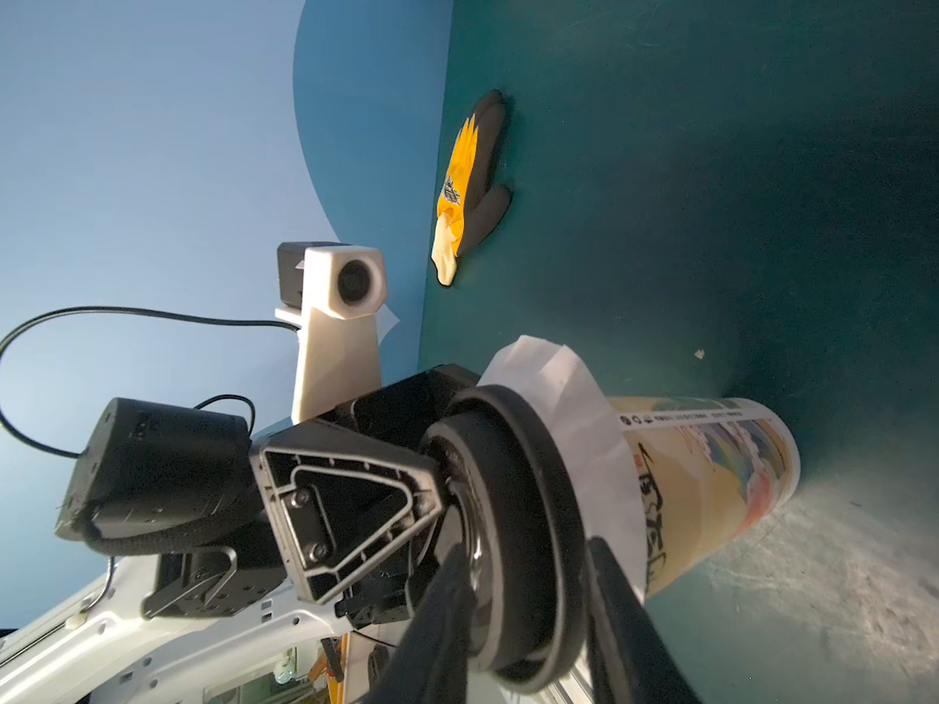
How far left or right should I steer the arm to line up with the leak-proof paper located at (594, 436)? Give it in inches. Probably 0.7 in to the right.
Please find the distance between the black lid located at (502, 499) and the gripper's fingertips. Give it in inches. I'd put it at 1.0 in.
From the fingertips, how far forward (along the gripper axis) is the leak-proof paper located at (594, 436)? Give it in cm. Roughly 3.7 cm ahead of the tips.
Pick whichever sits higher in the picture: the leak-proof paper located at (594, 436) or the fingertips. In the picture, the leak-proof paper located at (594, 436) appears higher than the fingertips.
